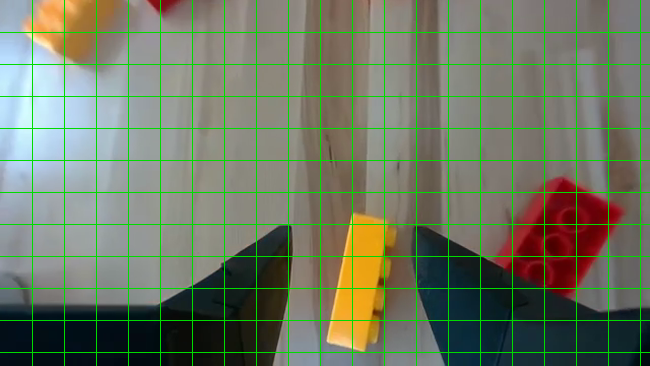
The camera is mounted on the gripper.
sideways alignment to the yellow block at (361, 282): right 0.007 meters
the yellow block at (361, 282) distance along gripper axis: 0.044 meters
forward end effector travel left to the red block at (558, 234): 0.048 meters
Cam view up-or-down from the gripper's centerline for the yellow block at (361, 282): down
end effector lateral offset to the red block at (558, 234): right 0.104 meters
